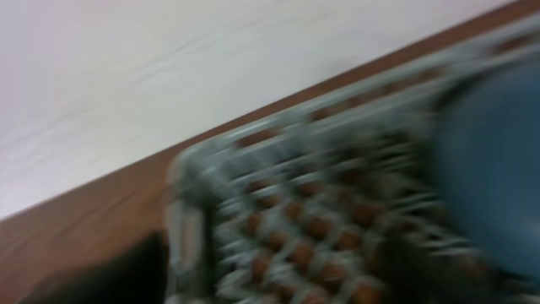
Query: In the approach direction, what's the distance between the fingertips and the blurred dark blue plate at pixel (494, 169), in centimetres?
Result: 9.8
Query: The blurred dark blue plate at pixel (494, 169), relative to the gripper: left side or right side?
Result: right
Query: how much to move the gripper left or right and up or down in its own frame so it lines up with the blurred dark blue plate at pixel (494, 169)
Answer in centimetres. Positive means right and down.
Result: [15.9, 2.0]
